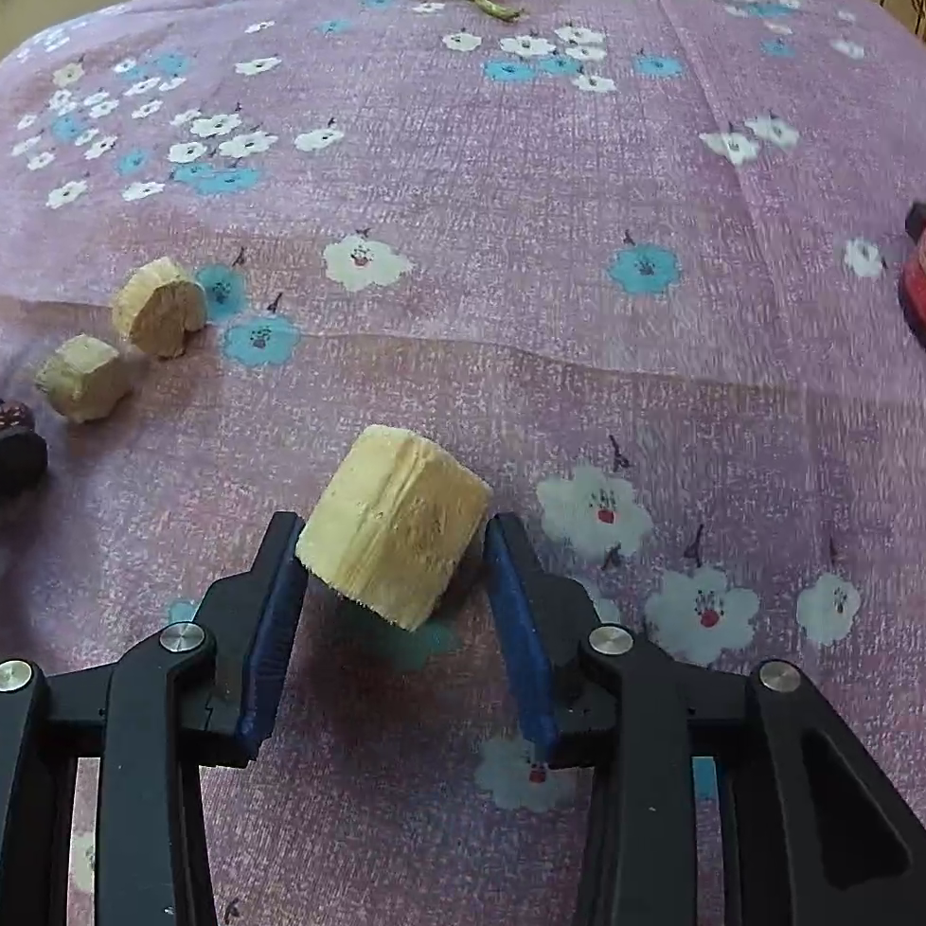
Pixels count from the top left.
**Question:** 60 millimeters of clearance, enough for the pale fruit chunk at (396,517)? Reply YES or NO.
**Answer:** YES

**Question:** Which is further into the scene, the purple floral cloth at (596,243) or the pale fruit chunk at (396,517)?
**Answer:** the purple floral cloth

